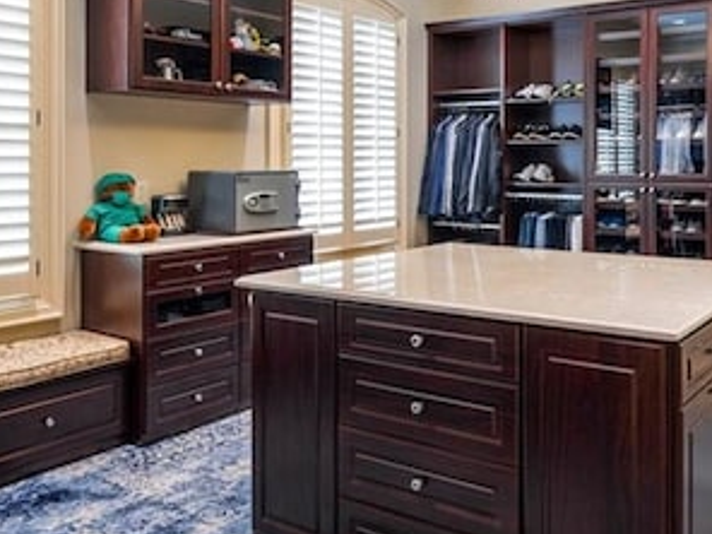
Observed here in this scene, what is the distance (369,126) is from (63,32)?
2.23 metres

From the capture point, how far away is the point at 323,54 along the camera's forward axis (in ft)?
16.9

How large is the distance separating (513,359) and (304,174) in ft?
10.7

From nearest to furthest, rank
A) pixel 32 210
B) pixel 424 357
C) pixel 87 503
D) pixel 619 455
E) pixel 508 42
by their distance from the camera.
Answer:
pixel 619 455, pixel 424 357, pixel 87 503, pixel 32 210, pixel 508 42

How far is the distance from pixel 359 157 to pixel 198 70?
5.28 feet

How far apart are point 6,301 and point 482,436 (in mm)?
2529

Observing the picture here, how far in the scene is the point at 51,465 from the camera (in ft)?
11.7

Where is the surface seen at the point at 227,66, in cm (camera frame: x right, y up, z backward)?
(-66, 106, -418)

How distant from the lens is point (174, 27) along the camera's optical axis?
13.1 ft

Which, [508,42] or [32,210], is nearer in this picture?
[32,210]

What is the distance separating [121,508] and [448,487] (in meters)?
1.49

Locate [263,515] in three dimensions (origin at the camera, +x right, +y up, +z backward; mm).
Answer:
(-283, -791, -2719)

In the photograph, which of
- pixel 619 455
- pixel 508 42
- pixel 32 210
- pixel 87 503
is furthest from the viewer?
pixel 508 42

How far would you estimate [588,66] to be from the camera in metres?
5.07

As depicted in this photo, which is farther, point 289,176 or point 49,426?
point 289,176

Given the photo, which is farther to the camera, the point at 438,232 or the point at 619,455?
the point at 438,232

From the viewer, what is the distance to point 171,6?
3.98 m

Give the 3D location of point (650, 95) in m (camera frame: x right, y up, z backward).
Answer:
(1.86, 1.08, -4.76)

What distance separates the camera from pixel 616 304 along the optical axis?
6.75ft

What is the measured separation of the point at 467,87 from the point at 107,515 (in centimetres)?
409

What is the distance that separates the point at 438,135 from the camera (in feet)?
19.4

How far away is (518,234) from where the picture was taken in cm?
573

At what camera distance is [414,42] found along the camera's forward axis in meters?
5.89
